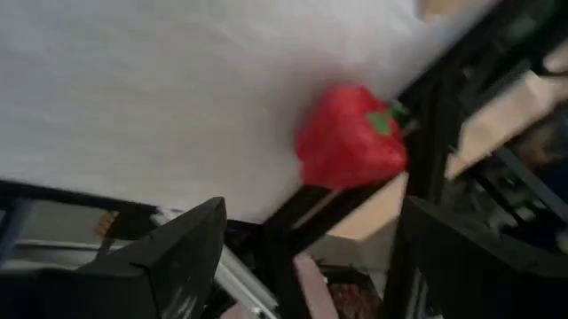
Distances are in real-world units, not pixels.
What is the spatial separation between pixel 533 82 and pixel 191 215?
1.032 ft

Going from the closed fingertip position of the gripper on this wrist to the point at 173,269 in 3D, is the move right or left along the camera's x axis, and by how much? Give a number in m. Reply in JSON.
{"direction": "left", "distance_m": 0.037}

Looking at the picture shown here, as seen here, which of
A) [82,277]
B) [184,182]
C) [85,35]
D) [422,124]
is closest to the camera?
[82,277]

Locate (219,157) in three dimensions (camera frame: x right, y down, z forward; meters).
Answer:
(-0.056, -0.002, 0.237)

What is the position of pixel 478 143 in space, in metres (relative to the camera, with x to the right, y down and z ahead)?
(0.206, -0.018, 0.306)

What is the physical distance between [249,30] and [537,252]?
162mm

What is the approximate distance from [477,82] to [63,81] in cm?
27.1

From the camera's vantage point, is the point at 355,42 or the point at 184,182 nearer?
the point at 355,42

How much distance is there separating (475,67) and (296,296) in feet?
0.793

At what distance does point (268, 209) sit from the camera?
0.310 meters

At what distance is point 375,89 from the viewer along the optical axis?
22.2 centimetres

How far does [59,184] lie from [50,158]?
0.097ft

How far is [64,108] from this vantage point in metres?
0.176

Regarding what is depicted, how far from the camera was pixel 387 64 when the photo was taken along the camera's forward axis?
0.207m

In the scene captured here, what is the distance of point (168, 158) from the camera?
225 millimetres

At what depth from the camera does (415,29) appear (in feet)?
0.630

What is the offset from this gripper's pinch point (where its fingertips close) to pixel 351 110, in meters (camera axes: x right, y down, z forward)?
(0.031, -0.050, 0.075)

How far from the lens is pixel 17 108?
0.169m

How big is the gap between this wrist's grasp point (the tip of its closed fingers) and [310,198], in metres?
0.192

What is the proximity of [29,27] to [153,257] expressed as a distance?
154mm

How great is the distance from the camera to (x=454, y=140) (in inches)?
8.12

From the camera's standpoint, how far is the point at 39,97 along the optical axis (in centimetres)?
16.7

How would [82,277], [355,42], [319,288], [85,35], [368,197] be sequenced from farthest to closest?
[319,288]
[368,197]
[355,42]
[85,35]
[82,277]

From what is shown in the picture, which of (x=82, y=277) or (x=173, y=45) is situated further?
(x=173, y=45)

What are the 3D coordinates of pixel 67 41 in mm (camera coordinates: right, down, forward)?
(-115, -62, 149)

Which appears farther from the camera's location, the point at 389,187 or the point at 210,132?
the point at 389,187

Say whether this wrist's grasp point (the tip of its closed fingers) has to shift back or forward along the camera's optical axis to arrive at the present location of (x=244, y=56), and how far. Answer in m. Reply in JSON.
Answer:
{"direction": "forward", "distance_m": 0.069}
